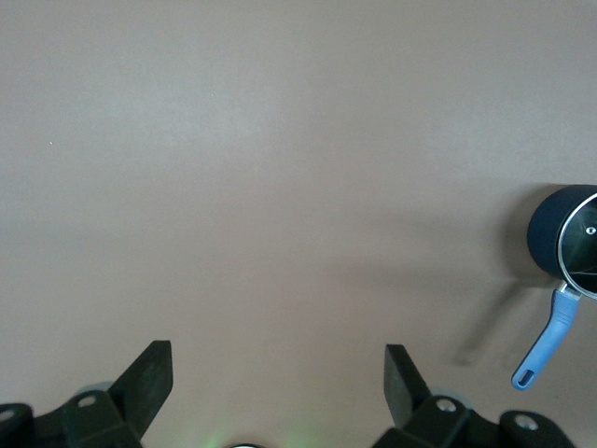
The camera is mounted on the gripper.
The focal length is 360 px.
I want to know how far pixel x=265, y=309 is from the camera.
644 mm
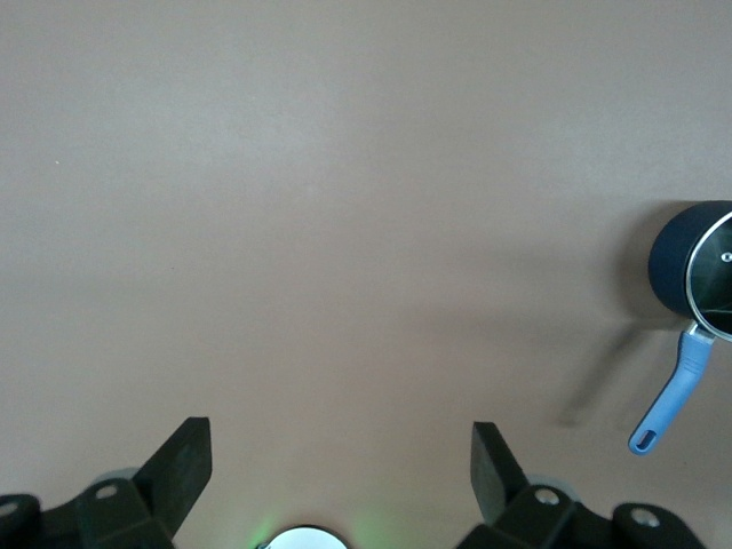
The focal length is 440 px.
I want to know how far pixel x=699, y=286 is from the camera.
576 mm
